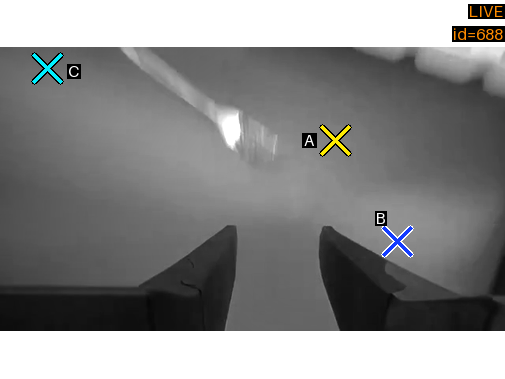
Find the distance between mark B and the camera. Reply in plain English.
Roughly 21.7 cm from the viewpoint.
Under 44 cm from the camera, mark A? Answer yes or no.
yes
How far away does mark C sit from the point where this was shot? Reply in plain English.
Somewhere near 27.8 cm.
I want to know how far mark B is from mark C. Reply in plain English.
It's about 39.8 cm.
